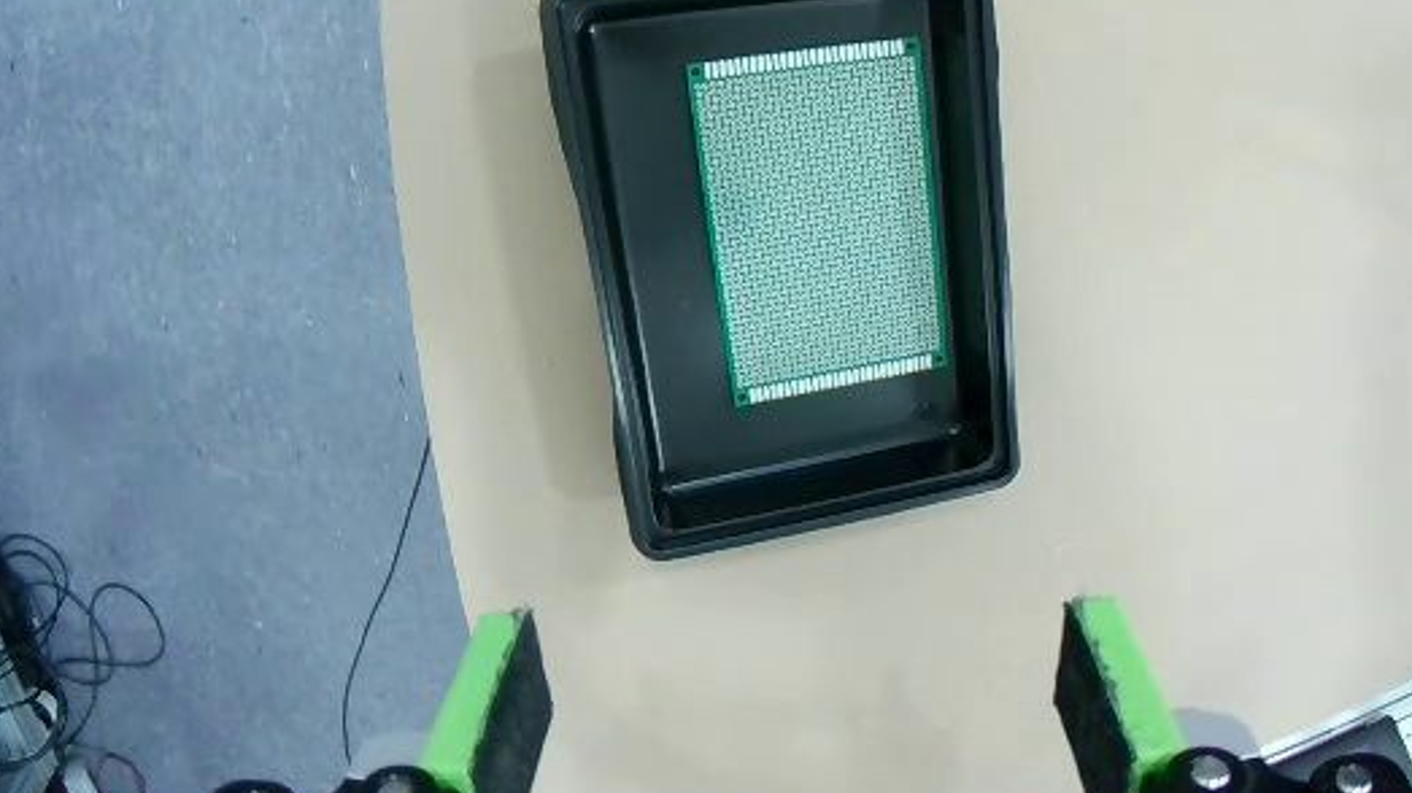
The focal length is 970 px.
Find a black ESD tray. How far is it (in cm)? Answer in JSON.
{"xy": [722, 473], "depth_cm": 34.5}
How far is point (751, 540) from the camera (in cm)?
32.6
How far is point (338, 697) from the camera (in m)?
1.274
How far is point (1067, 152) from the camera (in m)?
0.348
